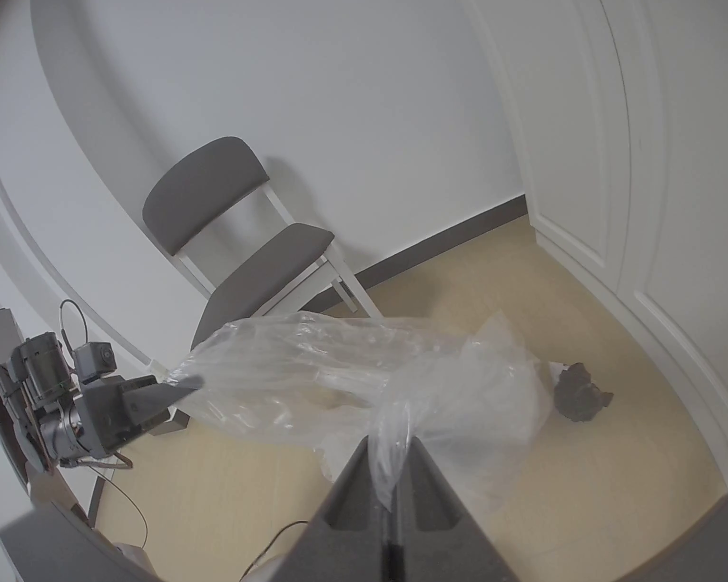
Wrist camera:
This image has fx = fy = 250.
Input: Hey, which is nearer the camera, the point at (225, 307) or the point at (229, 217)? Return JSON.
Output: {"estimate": "point at (225, 307)"}
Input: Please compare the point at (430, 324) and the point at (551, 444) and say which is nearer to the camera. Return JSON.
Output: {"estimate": "point at (551, 444)"}
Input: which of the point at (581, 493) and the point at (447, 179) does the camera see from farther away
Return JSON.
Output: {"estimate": "point at (447, 179)"}
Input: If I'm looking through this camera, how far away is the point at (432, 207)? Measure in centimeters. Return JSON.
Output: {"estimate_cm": 88.2}
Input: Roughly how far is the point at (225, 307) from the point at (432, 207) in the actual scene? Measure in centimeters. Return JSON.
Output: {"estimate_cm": 76.0}
